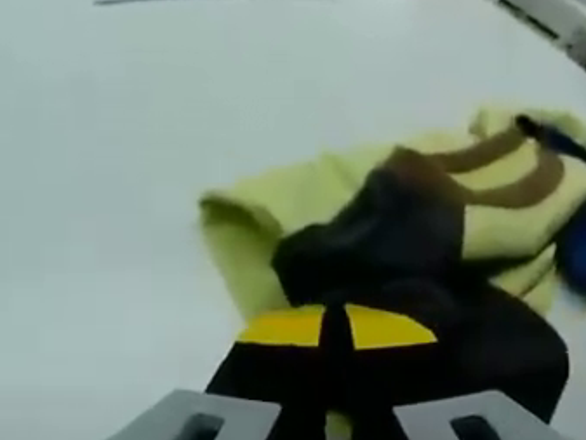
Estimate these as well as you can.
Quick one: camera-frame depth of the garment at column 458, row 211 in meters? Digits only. 0.161
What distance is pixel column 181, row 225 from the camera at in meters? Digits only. 0.173
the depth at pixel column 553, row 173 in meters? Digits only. 0.184
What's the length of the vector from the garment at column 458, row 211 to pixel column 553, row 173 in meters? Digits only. 0.087
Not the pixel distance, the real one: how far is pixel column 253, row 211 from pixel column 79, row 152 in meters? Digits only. 0.113
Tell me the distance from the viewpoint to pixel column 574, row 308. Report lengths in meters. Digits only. 0.170
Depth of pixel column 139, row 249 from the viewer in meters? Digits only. 0.160
